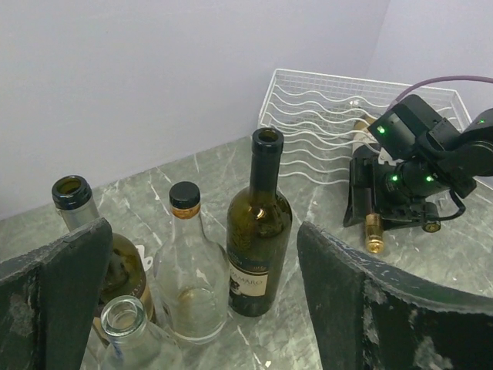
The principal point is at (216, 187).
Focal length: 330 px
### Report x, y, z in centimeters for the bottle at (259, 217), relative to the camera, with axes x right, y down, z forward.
4.5, 3.2, 35.2

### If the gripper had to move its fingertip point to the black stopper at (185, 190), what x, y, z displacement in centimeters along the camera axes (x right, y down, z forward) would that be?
-2.3, -1.4, 15.7

